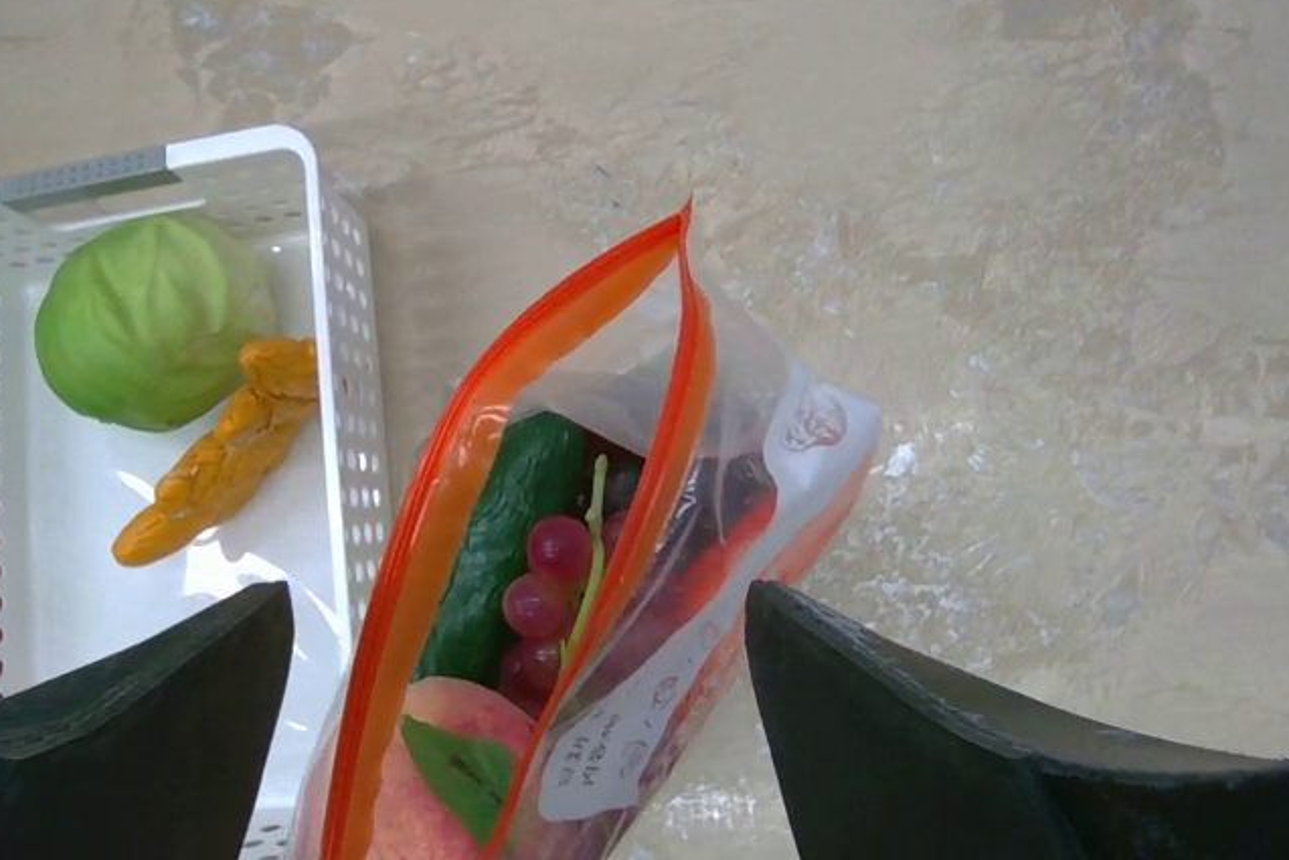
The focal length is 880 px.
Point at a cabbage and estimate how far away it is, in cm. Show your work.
Location: (154, 304)
Edges: (92, 417), (213, 223)
Apparent size = sqrt((213 - 92)^2 + (417 - 223)^2) = 229 px
True size: about 9.3 cm
Distance from the camera = focal length * true size / apparent size = 880 * 9.3 / 229 = 35.7 cm
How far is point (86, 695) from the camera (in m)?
0.088
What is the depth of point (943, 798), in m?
0.075
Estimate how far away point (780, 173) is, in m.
0.392
